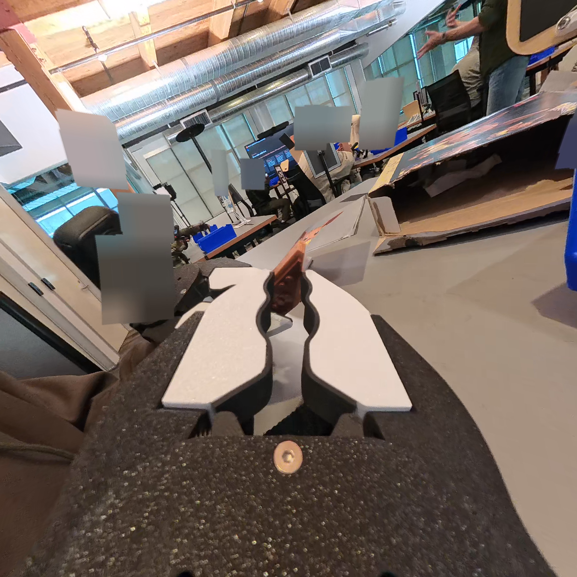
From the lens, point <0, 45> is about 196.6 centimetres away.
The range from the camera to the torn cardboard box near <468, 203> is 36.7 centimetres.
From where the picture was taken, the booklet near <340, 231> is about 31.2 centimetres away.
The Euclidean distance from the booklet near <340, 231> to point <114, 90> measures 508.1 centimetres.
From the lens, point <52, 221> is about 424.8 centimetres away.
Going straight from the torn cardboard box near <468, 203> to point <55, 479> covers 58.0 centimetres.
